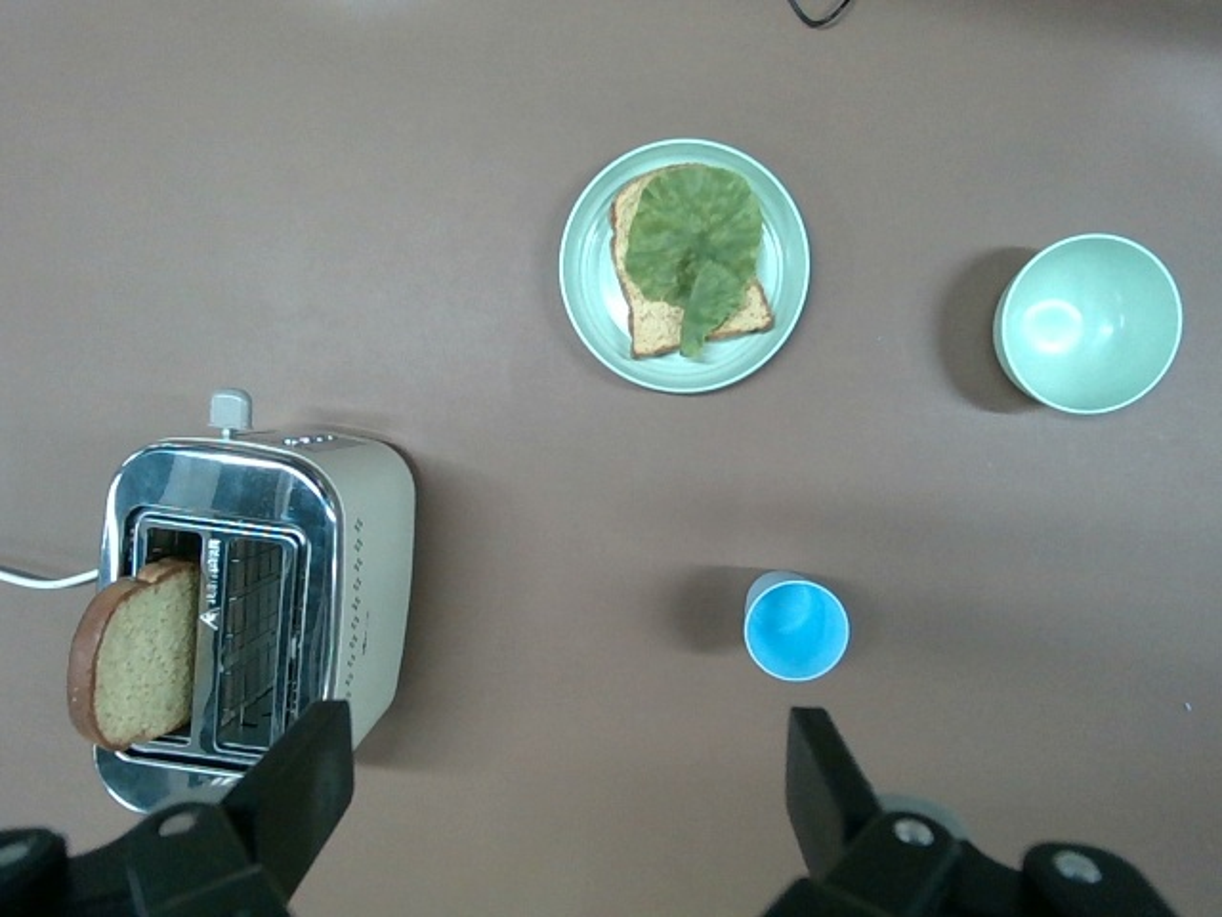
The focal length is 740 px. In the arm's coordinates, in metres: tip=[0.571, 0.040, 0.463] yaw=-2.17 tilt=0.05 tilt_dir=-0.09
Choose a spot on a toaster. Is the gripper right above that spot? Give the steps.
Toaster: pixel (294, 524)
Spot straight below the gripper: (619, 514)
Gap right in the image ≈ -0.197 m
Gap up in the image ≈ 0.016 m
Image right, in the arm's axes = (cos(yaw), sin(yaw)) = (cos(-2.17), sin(-2.17)) = (-0.564, -0.826)
Image up, in the arm's axes = (-sin(yaw), cos(yaw)) = (0.826, -0.564)
Move = gap right × image right + gap up × image up = -0.197 × (-0.564, -0.826) + 0.016 × (0.826, -0.564) = (0.124, 0.154) m
New position = tip + move = (0.571, 0.040) + (0.124, 0.154) = (0.695, 0.194) m
Length of the move = √(0.124² + 0.154²) = 0.198 m
Lined up (within 0.02 m)? 0.198 ≥ 0.02, so no
